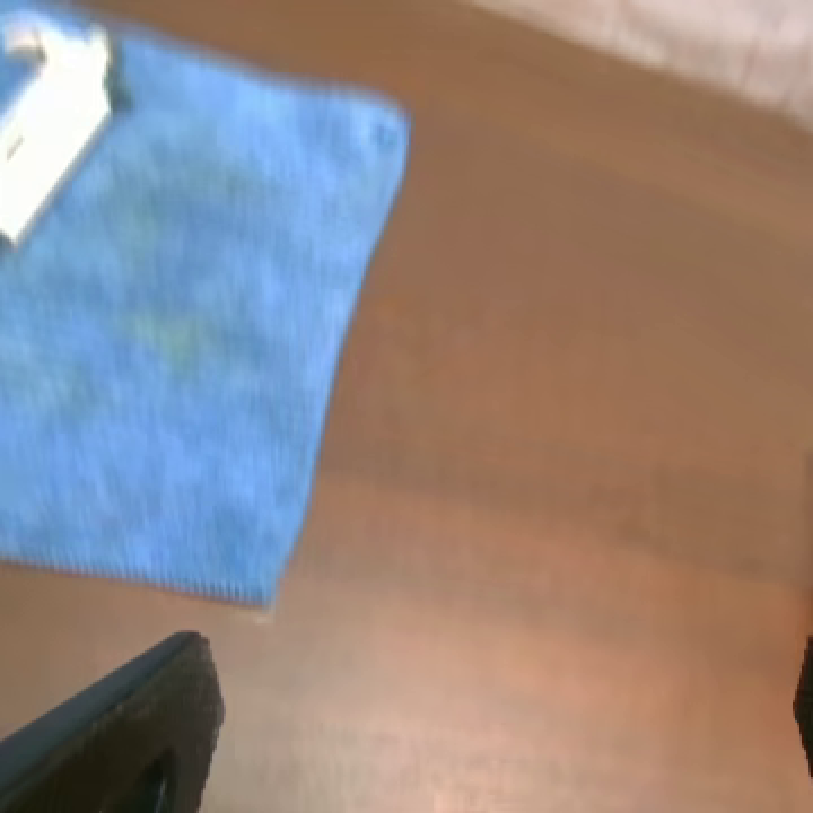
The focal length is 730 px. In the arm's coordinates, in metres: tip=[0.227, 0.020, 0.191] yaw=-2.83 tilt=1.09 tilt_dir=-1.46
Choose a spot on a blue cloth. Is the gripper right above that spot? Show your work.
Blue cloth: pixel (82, 439)
Going straight down, the gripper lands at: (316, 803)
Gap right in the picture ≈ -0.116 m
Gap up in the picture ≈ 0.122 m
Picture right, in the arm's axes = (cos(yaw), sin(yaw)) = (cos(-2.83), sin(-2.83)) = (-0.952, -0.307)
Picture up, in the arm's axes = (-sin(yaw), cos(yaw)) = (0.307, -0.952)
Move = gap right × picture right + gap up × picture up = -0.116 × (-0.952, -0.307) + 0.122 × (0.307, -0.952) = (0.148, -0.081) m
Target = tip + move = (0.227, 0.020) + (0.148, -0.081) = (0.375, -0.061) m
Length of the move = √(0.148² + (-0.081)²) = 0.169 m
Lined up (within 0.02 m)? 0.169 ≥ 0.02, so no
